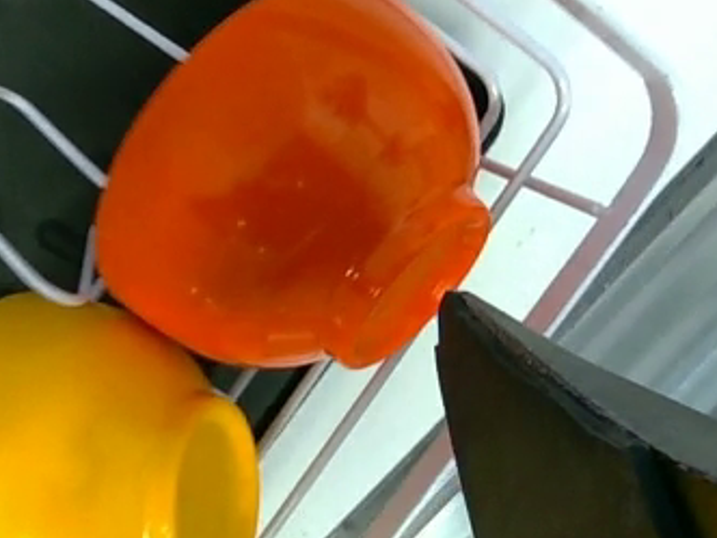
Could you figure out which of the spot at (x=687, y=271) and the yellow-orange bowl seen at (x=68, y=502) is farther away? The spot at (x=687, y=271)
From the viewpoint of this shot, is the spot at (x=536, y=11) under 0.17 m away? No
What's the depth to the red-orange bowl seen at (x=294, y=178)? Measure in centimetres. About 18.4 cm
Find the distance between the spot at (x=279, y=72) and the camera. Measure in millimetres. About 182 mm
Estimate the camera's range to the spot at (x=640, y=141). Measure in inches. About 15.2 in
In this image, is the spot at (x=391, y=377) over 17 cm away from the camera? Yes
